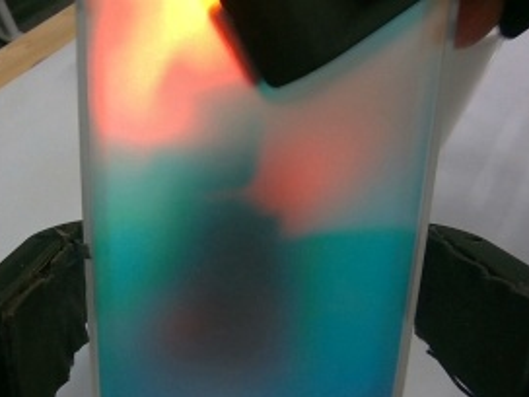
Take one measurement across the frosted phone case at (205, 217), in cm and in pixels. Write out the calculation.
True size ~ 6.4 cm
Edge pixels: (86, 217), (423, 217)
Apparent size = 423 - 86 = 337 px
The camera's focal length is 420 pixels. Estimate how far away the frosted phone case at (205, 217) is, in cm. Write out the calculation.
Depth = focal length * true size / apparent size = 420 * 6.4 / 337 = 8.0 cm
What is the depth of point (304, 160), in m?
0.076
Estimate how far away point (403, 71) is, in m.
0.084
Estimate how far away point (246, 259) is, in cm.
8.1
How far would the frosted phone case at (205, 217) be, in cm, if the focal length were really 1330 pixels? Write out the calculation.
Depth = focal length * true size / apparent size = 1330 * 6.4 / 337 = 25.3 cm
